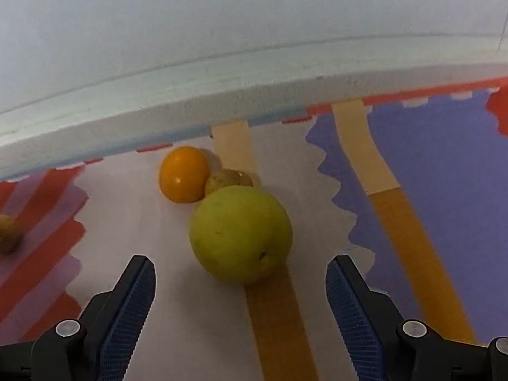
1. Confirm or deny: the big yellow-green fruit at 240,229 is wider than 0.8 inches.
yes
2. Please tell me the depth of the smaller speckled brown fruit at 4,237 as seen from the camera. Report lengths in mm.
about 188 millimetres
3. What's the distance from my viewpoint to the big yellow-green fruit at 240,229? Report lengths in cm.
about 15.1 centimetres
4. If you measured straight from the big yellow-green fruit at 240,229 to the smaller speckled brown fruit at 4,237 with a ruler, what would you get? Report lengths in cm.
about 16.6 centimetres
